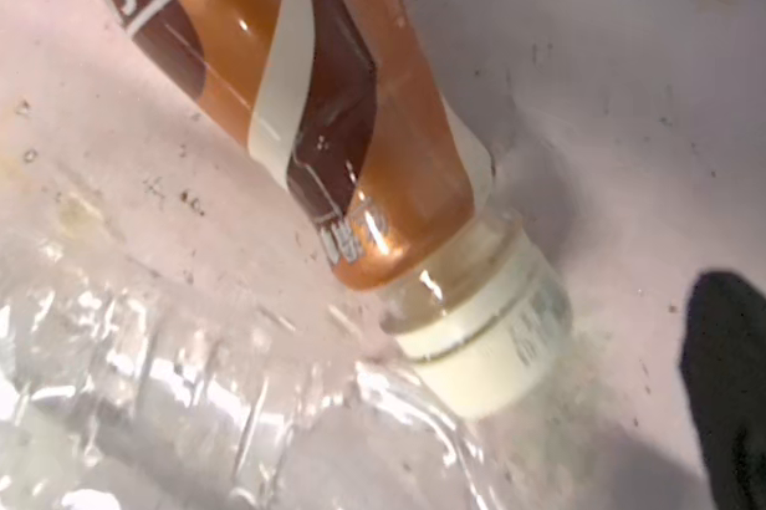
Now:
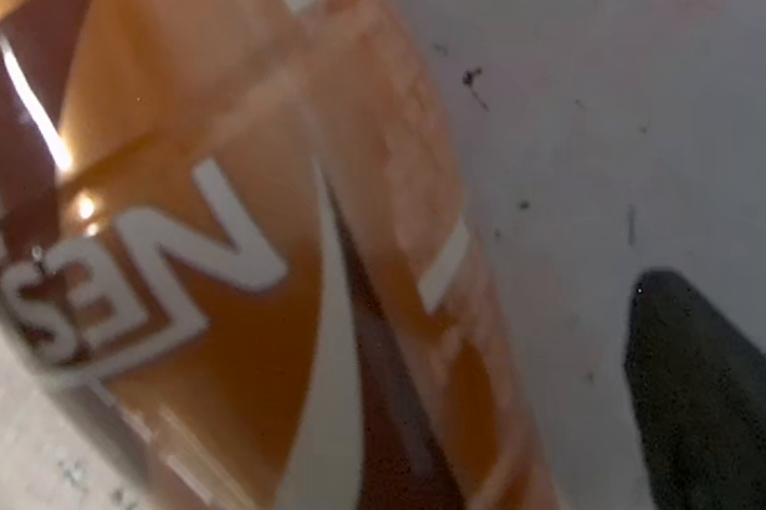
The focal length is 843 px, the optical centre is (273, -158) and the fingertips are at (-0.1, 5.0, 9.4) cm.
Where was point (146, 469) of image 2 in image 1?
[200, 78]
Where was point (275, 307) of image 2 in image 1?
out of view
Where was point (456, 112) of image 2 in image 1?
out of view
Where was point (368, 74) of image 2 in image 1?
out of view
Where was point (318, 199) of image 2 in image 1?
out of view
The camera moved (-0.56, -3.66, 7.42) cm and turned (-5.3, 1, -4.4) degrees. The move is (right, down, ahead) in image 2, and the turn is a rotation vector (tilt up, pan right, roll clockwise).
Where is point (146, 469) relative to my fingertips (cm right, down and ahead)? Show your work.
Match in image 1: (200, 78)
Lens distortion: small
Corrected for the turn = (200, 78) rotated by (5.3, -1, 4.4) degrees = (172, -10)
Parallax in y = -10 - 469 = -479 px
Pixels from centre = -10 - (-158) = 148 px
Depth = (focal length × move down - pixels from centre × move ahead) / parallax = (843 × (-3.66) - 148 × 7.42) / (-479) = (-3085.38 - 1098.16) / (-479) = -4183.54 / (-479) = 8.7 cm
Right of the camera ≈ -1.3 cm
Down from the camera ≈ 6.1 cm
From the fingertips = (right, down, depth) - fingertips = (-1.3, 6.1, 8.7) - (-0.1, 5.0, 9.4) = (-1.2, 1.1, -0.7) cm
Would closing now pinch that exact spot? yes
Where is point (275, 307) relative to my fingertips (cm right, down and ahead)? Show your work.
Match in image 1: out of view, so can't triangulate
Depth ≈ 7.6 cm
Right of the camera ≈ 0.0 cm
Down from the camera ≈ 3.9 cm
From the fingertips = (right, down, depth) - fingertips = (0.0, 3.9, 7.6) - (-0.1, 5.0, 9.4) = (0.1, -1.1, -1.8) cm
Would closing now pinch that exact spot? no
